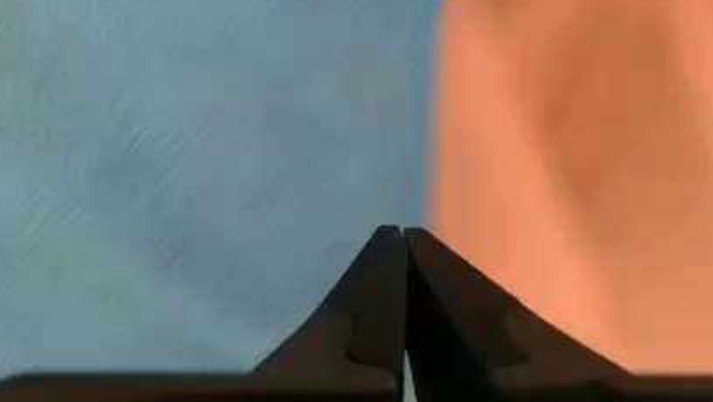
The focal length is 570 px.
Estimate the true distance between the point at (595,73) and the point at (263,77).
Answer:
8.1cm
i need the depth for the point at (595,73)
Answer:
13.8cm
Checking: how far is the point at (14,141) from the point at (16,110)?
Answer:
0.6cm
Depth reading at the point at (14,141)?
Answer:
11.5cm
